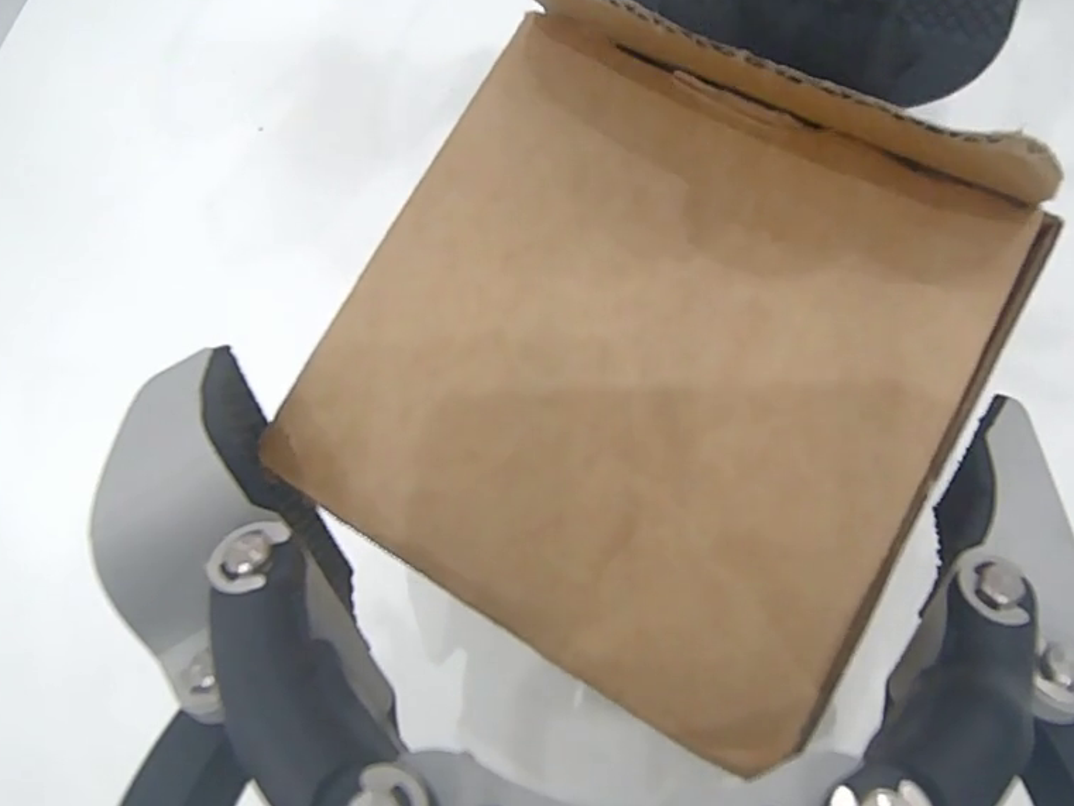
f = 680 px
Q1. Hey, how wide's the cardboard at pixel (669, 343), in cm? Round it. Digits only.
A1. 8

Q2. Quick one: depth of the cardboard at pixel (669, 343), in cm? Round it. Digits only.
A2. 9

